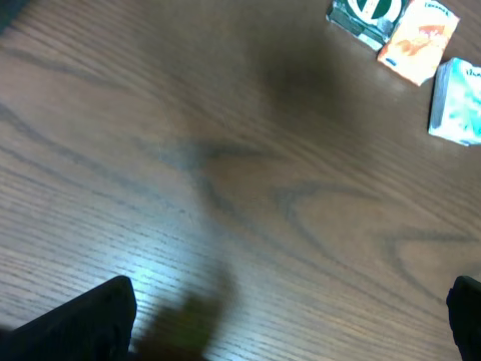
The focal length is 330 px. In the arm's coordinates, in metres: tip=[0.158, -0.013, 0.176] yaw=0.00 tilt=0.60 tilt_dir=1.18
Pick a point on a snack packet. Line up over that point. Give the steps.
Snack packet: pixel (412, 51)
Where the gripper would land: (232, 241)
Offset right in the picture ~ 0.159 m
Offset up in the picture ~ 0.173 m
Picture right, in the arm's axes = (cos(yaw), sin(yaw)) = (cos(0.00), sin(0.00)) = (1.000, 0.000)
Picture up, in the arm's axes = (-sin(yaw), cos(yaw)) = (0.000, 1.000)
Move = offset right * picture right + offset up * picture up = 0.159 * (1.000, 0.000) + 0.173 * (0.000, 1.000) = (0.159, 0.173) m
Goal = tip + move = (0.158, -0.013) + (0.159, 0.173) = (0.317, 0.160) m
Distance to move = sqrt(0.159**2 + 0.173**2) = 0.235 m
Lined up before the move (within 0.02 m)? 0.235 >= 0.02, so no
